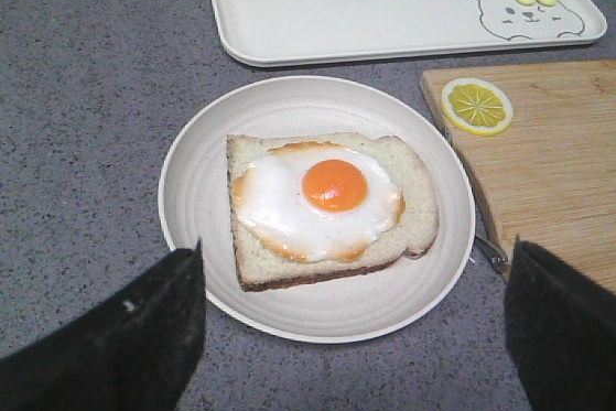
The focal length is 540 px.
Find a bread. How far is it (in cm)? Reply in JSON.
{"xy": [262, 269], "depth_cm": 31.1}
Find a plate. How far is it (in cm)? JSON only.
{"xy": [360, 307], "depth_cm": 32.0}
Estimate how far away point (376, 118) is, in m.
0.40
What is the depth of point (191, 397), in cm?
27.9
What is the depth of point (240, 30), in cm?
45.5
